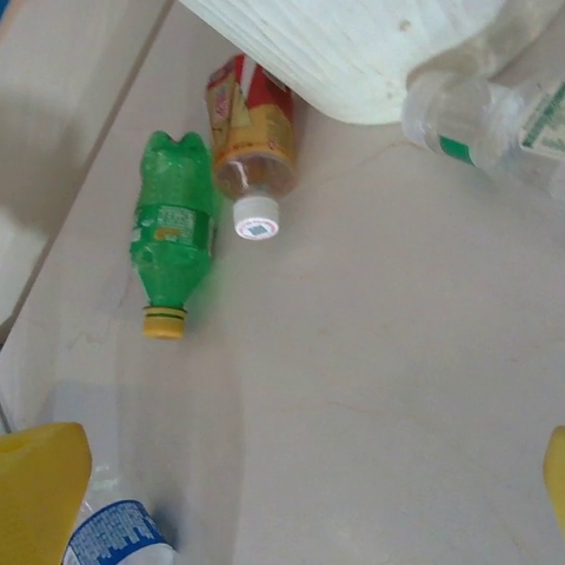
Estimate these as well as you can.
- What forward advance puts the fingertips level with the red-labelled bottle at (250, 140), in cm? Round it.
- The red-labelled bottle at (250, 140): 25 centimeters.
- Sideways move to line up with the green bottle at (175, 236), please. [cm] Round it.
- Just about 10 centimeters to the left.
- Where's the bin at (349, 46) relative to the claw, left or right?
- Right, no doubt.
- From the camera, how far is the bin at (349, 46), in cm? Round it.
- Depth: 23 centimeters.
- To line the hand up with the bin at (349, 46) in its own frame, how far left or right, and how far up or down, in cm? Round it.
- The sideways and vertical offset from the gripper's axis to the bin at (349, 46) is 2 centimeters to the right and 7 centimeters up.
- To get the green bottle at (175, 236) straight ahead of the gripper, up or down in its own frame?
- In gripper coordinates, the vertical direction toward the green bottle at (175, 236) is down.
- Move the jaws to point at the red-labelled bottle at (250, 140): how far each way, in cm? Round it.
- 4 centimeters to the left and 2 centimeters up should do it.
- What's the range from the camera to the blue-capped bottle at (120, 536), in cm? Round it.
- It's roughly 29 centimeters from the lens.
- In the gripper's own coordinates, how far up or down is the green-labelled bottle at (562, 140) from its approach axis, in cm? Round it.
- The up/down move of the end effector in its own frame that lines it up with the green-labelled bottle at (562, 140) is 4 centimeters up.
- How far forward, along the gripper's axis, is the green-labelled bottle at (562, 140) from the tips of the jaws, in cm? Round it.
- Roughly 12 centimeters ahead of the tips.
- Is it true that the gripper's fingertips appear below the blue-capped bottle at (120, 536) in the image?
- No.
